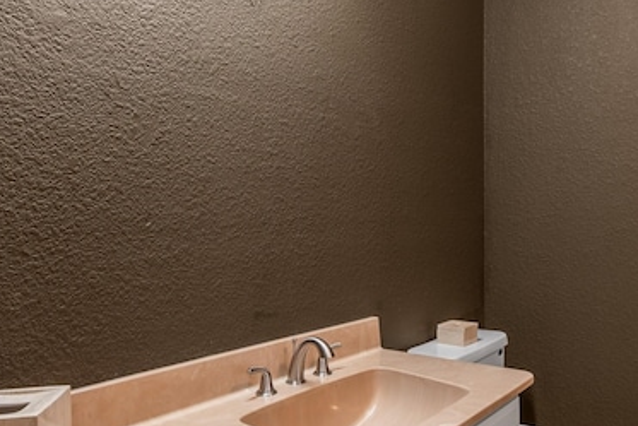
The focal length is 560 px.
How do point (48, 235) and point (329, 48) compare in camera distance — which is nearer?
point (48, 235)

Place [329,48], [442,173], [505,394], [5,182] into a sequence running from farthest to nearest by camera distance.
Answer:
[442,173] > [329,48] > [505,394] > [5,182]

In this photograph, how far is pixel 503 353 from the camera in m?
2.12

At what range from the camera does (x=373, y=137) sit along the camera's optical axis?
1.64 meters

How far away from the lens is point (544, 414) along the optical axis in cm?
214

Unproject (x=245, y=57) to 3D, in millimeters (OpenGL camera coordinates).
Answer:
(-169, 357, -1250)

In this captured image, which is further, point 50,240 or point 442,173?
point 442,173

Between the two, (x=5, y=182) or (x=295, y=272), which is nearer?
(x=5, y=182)

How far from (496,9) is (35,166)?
187cm

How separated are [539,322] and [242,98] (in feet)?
4.82

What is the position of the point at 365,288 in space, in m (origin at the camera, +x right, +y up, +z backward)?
(0.13, -0.21, -1.62)

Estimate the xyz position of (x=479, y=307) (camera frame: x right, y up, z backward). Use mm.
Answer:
(619, -357, -2225)

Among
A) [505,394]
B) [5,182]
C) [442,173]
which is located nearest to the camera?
[5,182]

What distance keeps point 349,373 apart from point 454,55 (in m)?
1.23

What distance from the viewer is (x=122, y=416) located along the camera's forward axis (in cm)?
102

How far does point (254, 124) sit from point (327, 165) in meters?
0.28

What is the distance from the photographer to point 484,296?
2248mm

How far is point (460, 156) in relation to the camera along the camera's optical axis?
2078 millimetres

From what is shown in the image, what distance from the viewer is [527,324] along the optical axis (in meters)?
2.15

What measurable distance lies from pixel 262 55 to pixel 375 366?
0.81 meters

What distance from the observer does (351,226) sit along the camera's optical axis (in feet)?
5.13

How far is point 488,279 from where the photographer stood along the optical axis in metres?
2.24

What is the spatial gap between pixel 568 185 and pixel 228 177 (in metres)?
1.36
